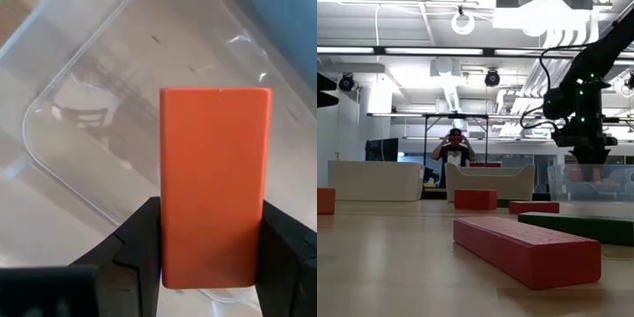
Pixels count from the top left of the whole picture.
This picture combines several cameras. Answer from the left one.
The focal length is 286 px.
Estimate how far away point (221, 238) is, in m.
0.082
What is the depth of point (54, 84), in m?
0.139
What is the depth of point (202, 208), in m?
0.080
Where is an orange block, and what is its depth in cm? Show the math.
Pixel: (214, 176)
Edge pixels: (215, 87), (215, 287)
Size in pixels = 287 - 87 = 200 px
True size ≈ 5.8 cm
Distance = focal length * true size / size in pixels = 286 * 5.8 / 200 = 8.3 cm
